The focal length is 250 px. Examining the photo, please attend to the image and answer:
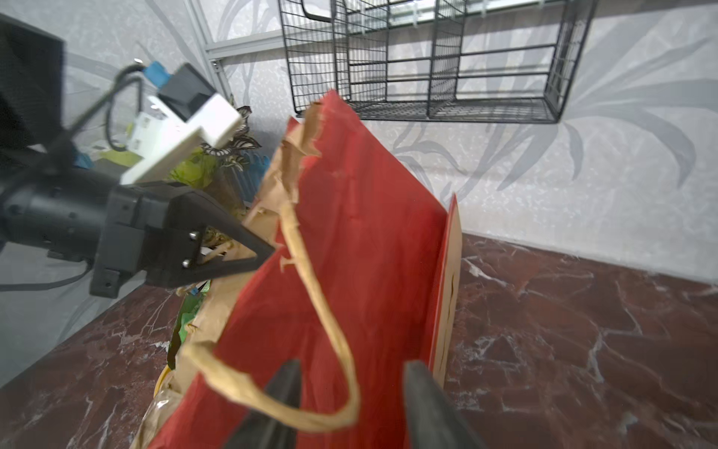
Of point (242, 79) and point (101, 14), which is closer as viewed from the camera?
point (101, 14)

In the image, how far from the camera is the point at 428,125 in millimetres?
520

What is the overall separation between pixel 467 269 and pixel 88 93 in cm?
83.5

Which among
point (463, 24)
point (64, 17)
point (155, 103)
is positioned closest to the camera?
point (155, 103)

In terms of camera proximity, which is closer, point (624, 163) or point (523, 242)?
point (624, 163)

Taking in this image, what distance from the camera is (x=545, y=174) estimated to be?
46.3 centimetres

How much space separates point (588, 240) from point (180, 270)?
0.652m

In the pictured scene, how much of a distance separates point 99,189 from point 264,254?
0.114 meters

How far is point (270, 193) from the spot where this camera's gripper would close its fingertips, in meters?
0.151

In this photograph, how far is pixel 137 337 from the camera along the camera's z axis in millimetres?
475

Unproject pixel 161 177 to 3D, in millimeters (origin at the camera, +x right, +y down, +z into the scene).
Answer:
(-138, -33, 183)

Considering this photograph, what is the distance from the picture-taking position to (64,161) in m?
0.166

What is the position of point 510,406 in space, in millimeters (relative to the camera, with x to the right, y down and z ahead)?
(199, 209, 313)

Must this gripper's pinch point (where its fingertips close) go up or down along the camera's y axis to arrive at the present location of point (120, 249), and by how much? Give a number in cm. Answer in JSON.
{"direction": "up", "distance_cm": 3.8}

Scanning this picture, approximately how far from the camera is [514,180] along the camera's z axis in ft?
1.615

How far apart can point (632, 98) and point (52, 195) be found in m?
0.641

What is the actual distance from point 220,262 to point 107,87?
2.032 ft

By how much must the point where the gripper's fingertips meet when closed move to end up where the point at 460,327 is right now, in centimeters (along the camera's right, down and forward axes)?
(17.3, 9.8, 30.3)

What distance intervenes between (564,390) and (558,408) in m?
0.024

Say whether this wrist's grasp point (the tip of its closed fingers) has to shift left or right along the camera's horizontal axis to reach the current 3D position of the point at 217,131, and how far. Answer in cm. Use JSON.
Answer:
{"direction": "left", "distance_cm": 9.6}

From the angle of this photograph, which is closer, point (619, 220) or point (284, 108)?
point (619, 220)

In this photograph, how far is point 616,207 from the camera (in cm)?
43.5

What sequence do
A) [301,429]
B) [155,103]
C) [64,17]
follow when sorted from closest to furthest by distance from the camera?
[301,429] → [155,103] → [64,17]

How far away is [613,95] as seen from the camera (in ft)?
1.208

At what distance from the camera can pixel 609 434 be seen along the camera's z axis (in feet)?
0.921

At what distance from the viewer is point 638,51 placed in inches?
13.20

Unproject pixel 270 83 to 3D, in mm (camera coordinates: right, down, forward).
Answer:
(-208, -344, 651)
